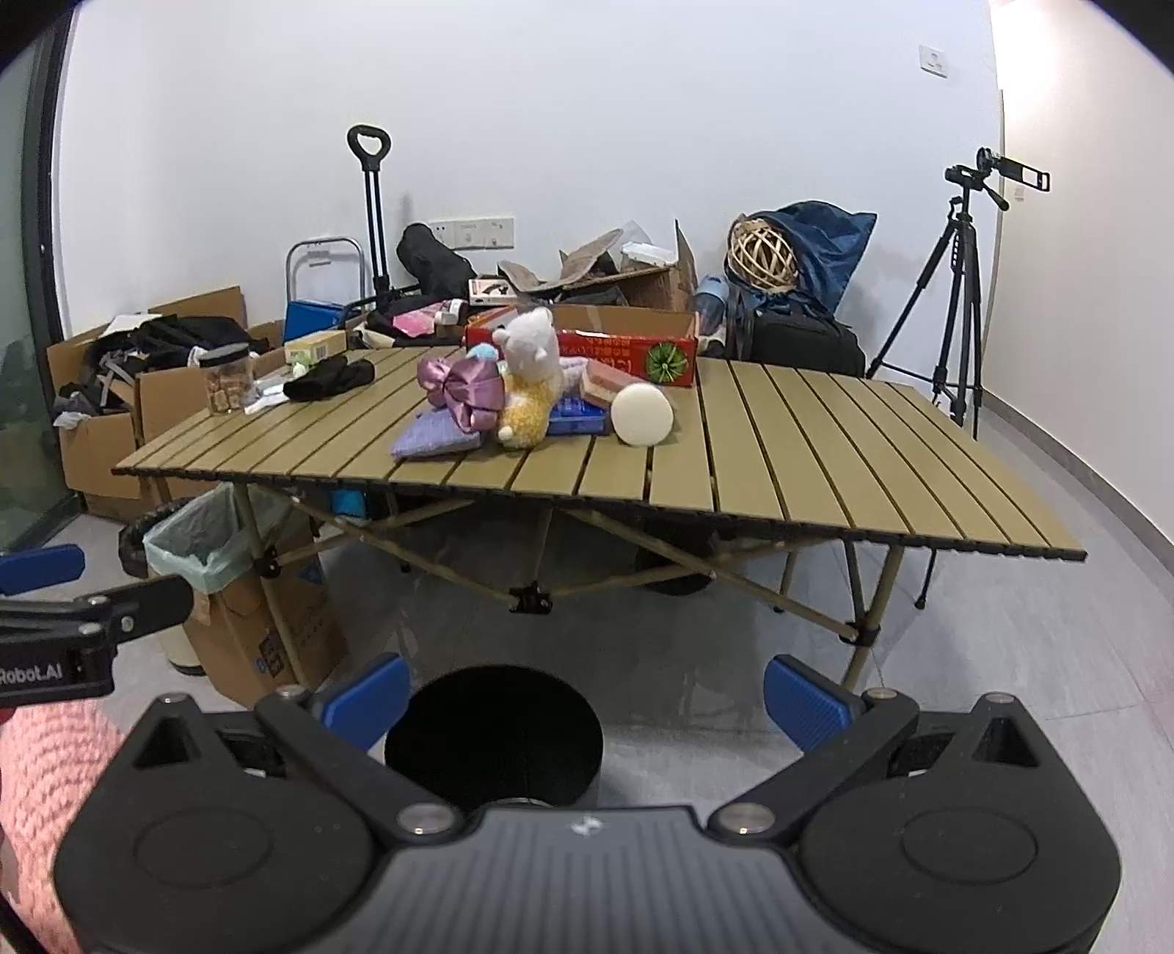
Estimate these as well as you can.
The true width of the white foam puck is 0.06 metres.
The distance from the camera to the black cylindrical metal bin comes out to 0.62 metres.
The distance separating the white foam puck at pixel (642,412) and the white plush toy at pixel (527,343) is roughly 0.14 metres.
